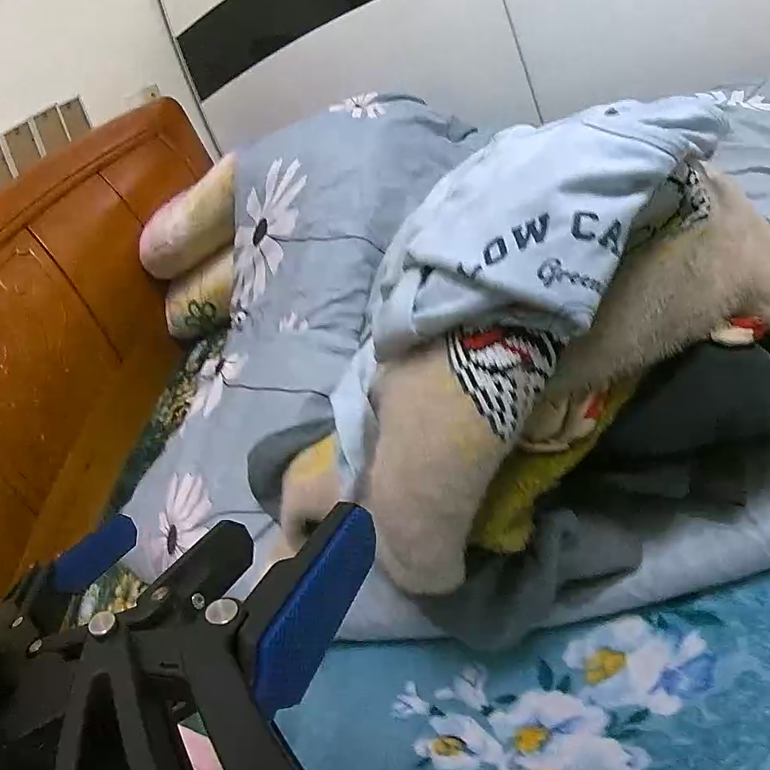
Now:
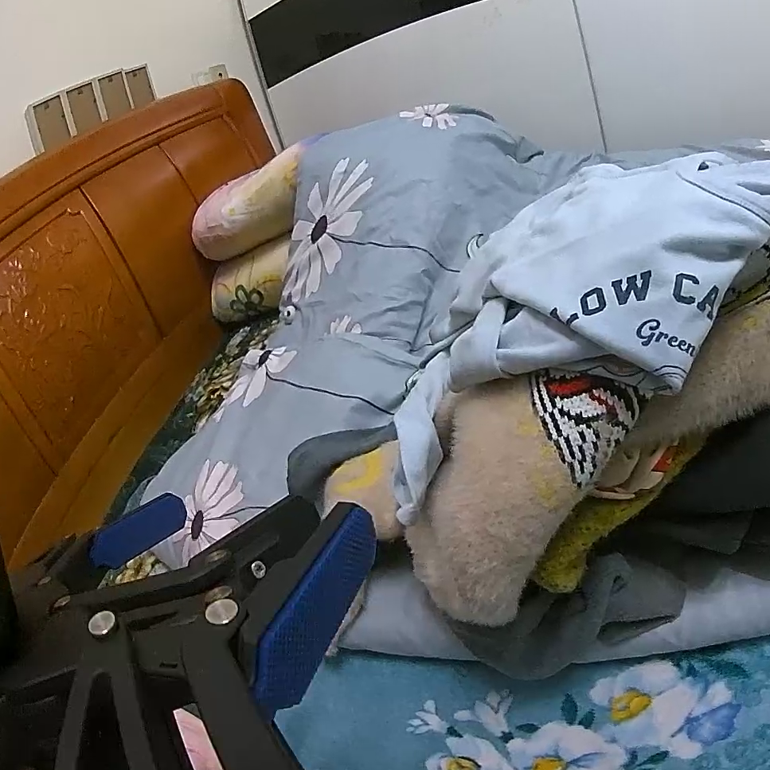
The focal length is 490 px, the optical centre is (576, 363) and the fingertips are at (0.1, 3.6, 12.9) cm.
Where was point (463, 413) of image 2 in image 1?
[387, 382]
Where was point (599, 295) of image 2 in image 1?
[501, 244]
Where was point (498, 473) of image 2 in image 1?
[416, 432]
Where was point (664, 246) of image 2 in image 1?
[561, 187]
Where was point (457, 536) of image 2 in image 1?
[385, 500]
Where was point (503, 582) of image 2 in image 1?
[437, 543]
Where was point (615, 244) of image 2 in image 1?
[514, 194]
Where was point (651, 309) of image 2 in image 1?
[551, 249]
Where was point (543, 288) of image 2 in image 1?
[450, 247]
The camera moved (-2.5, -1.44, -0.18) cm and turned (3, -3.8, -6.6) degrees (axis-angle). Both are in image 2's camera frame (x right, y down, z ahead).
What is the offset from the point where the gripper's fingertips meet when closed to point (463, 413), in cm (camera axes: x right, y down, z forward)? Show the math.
In image 1: (387, 382)
Lens distortion: too large to triangulate
Depth: about 25.2 cm
Right of the camera = (x - centre x) * depth / focal length = (463 - 576) * 25.2 / 490 = -5.8 cm
Down from the camera = (y - centre y) * depth / focal length = (413 - 363) * 25.2 / 490 = 2.6 cm
From the fingertips = (right, down, depth) - fingertips = (-5.8, 2.6, 25.2) - (0.1, 3.6, 12.9) = (-5.9, -1.0, 12.3) cm
If I closed now, would that point be between the fingertips? no
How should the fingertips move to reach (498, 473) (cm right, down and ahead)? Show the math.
In image 1: (416, 432)
Lens distortion: too large to triangulate
Depth: about 21.4 cm
Right of the camera = (x - centre x) * depth / focal length = (498 - 576) * 21.4 / 490 = -3.4 cm
Down from the camera = (y - centre y) * depth / focal length = (473 - 363) * 21.4 / 490 = 4.8 cm
From the fingertips = (right, down, depth) - fingertips = (-3.4, 4.8, 21.4) - (0.1, 3.6, 12.9) = (-3.5, 1.2, 8.5) cm
If I closed now, would that point be between the fingertips? no
